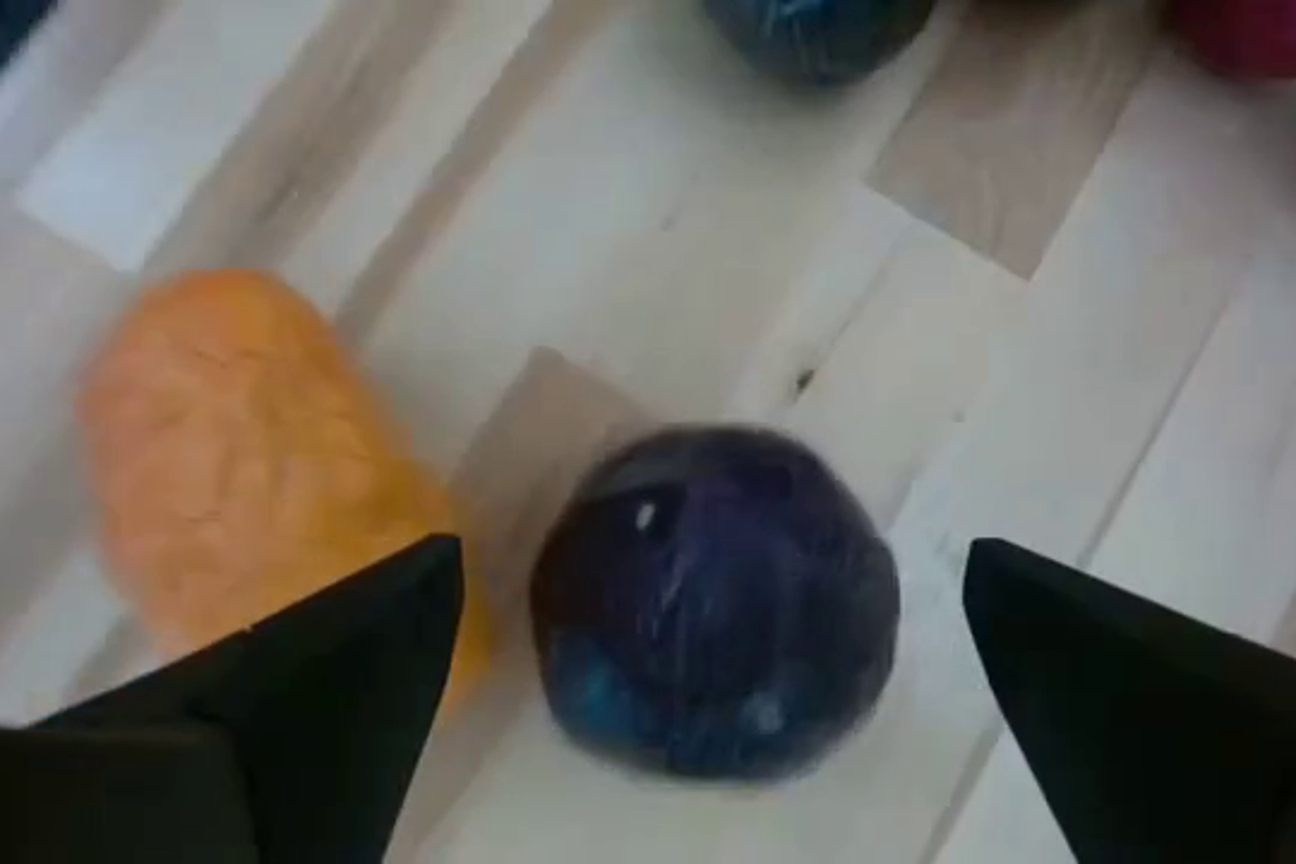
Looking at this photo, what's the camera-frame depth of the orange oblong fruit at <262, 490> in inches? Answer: approx. 4.7 inches
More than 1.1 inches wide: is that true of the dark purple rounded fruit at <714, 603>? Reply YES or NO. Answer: YES
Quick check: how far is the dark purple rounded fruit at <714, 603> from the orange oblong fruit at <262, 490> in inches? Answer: approx. 2.8 inches
